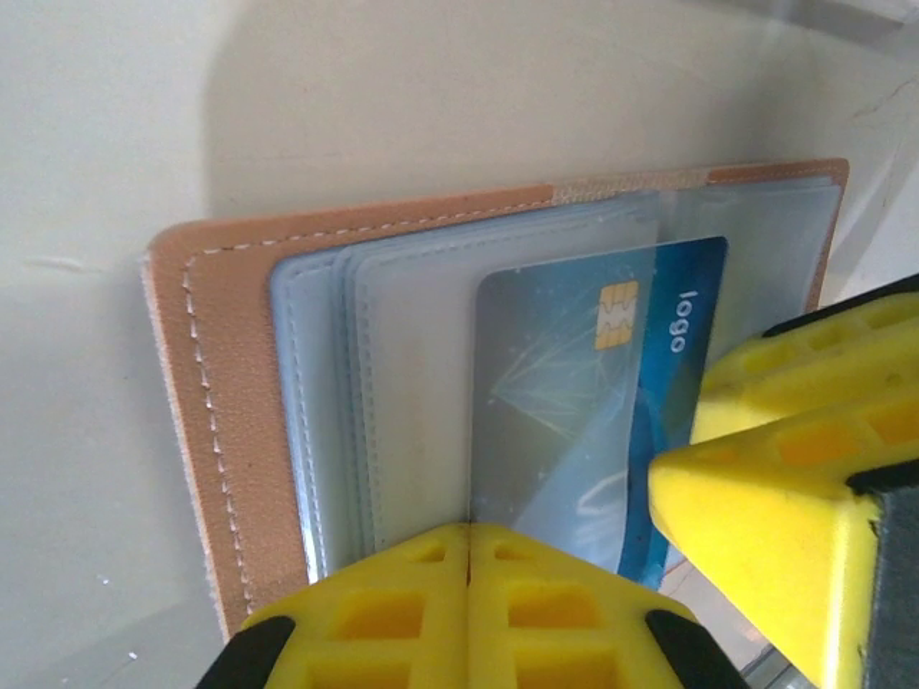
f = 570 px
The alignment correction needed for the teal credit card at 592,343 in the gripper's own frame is 20 millimetres right and 32 millimetres up.
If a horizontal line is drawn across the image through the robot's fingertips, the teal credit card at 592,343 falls above it.
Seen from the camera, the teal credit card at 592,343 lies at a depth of 93 millimetres.
